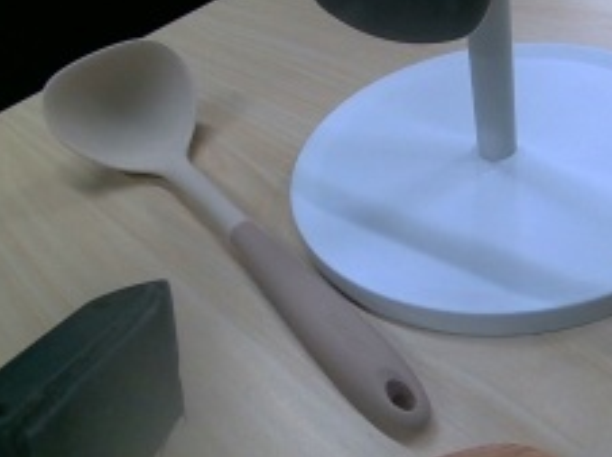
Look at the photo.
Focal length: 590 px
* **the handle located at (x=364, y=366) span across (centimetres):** 2.4
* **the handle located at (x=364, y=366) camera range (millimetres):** 210
